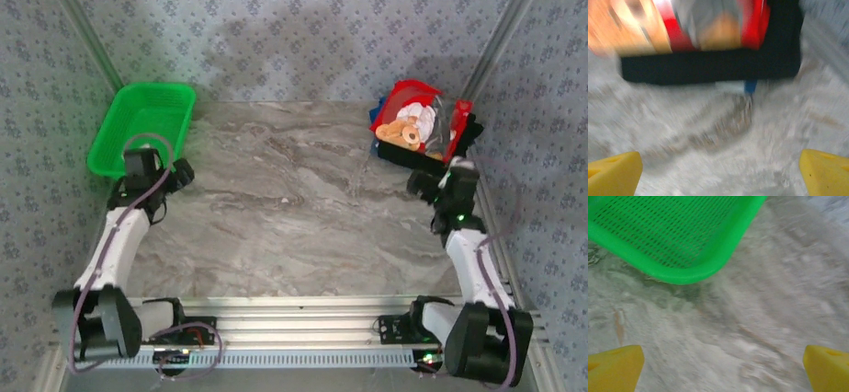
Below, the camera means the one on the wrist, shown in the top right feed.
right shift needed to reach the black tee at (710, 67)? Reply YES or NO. NO
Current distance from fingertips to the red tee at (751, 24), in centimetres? 12.2 cm
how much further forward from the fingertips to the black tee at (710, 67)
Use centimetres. 12.0 cm
